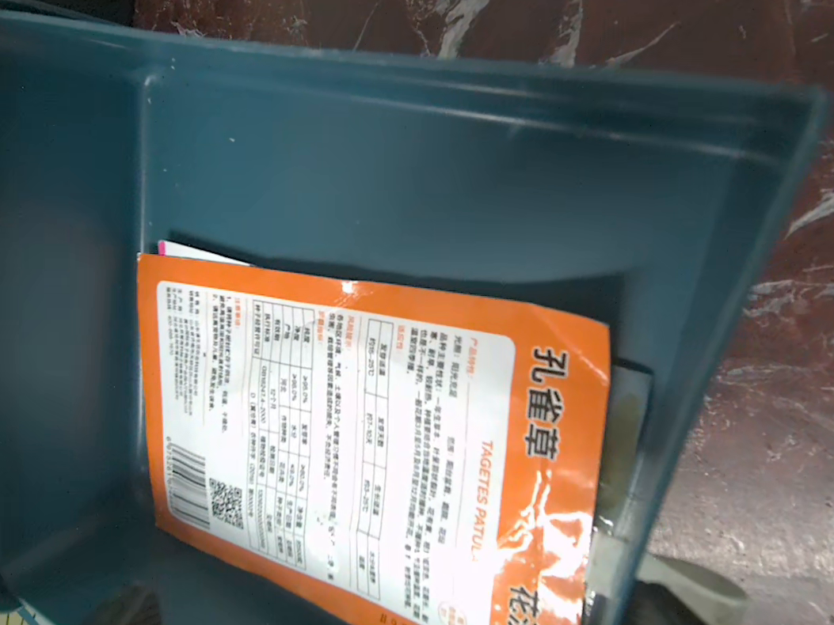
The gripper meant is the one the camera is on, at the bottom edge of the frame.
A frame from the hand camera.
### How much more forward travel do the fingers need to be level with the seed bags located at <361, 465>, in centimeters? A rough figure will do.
6 centimeters.

